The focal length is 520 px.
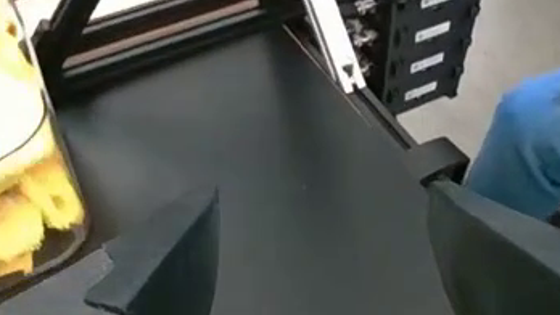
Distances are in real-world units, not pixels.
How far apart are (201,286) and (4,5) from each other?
0.953ft

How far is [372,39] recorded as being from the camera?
0.554 metres

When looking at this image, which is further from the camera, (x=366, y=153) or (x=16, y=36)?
(x=366, y=153)

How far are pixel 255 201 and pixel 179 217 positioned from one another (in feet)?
0.859

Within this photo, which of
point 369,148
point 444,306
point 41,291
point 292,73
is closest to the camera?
point 41,291

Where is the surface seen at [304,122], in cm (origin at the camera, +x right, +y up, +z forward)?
(1.9, 2.6, 39.2)

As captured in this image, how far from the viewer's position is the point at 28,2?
1.682ft

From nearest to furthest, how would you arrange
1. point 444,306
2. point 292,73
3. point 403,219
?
point 444,306, point 403,219, point 292,73

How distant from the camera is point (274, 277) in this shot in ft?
1.025

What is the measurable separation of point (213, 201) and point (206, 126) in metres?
0.303

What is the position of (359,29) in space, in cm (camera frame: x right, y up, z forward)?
(8.4, 13.6, 54.5)

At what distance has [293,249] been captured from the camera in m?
0.324

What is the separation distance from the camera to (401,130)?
1.249 ft

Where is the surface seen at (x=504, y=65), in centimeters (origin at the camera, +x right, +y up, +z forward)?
(72.3, 29.9, 166.1)

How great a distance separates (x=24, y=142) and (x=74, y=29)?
16.1cm

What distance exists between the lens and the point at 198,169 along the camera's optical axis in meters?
0.369

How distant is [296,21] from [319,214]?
0.666 ft

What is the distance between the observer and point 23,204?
291mm

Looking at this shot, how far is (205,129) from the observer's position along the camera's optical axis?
1.289 ft

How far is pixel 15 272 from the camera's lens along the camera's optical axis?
314 mm

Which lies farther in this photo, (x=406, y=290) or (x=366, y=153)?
(x=366, y=153)

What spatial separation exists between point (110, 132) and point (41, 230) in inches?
4.36

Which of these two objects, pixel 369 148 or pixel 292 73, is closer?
pixel 369 148
